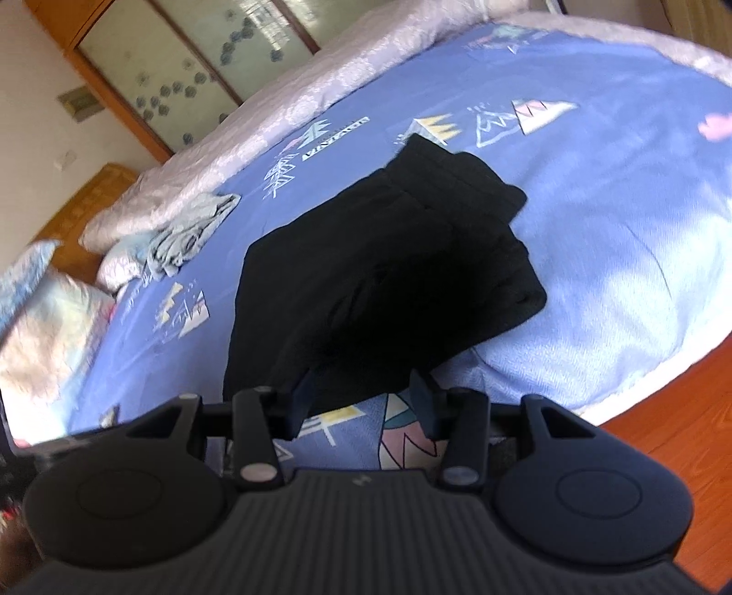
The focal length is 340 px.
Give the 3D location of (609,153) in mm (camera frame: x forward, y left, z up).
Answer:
(255, -253, 142)

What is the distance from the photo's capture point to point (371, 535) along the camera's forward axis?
0.042 m

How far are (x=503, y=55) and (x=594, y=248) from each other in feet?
1.888

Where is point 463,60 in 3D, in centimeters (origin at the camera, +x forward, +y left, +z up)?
(62.5, -24.1, 53.5)

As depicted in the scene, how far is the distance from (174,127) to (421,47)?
2165 millimetres

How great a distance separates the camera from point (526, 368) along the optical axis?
0.197 metres

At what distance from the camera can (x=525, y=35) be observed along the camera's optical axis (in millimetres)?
559

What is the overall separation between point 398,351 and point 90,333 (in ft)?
3.537

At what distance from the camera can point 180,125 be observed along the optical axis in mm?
2146

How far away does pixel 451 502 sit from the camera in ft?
0.160

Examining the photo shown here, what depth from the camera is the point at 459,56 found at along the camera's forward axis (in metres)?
0.657

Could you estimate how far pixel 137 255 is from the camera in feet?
3.602

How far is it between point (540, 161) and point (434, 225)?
17.4cm

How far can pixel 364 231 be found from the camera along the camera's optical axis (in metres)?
0.277

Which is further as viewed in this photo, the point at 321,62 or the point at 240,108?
the point at 240,108

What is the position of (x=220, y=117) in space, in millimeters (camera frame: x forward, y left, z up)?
(2179, 1038, 1325)

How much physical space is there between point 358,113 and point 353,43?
0.573 meters

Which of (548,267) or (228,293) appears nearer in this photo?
(548,267)

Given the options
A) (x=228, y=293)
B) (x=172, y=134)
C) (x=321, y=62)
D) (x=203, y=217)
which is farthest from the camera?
(x=172, y=134)

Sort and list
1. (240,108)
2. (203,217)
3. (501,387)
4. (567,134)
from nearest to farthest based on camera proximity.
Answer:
(501,387) → (567,134) → (203,217) → (240,108)

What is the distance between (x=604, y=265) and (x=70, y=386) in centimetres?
115.7

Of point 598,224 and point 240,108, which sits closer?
point 598,224

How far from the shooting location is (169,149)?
2253 millimetres
